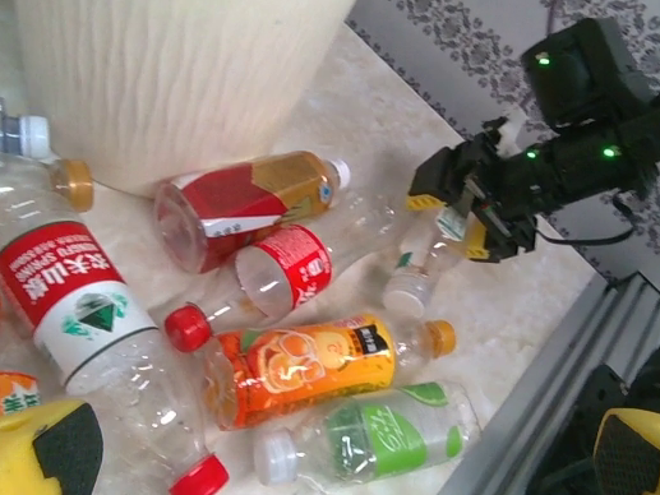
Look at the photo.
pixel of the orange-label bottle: x=300, y=370
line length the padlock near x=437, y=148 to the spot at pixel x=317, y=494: Padlock not found.
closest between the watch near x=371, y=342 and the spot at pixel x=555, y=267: Watch not visible.
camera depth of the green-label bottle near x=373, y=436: 0.324 meters.
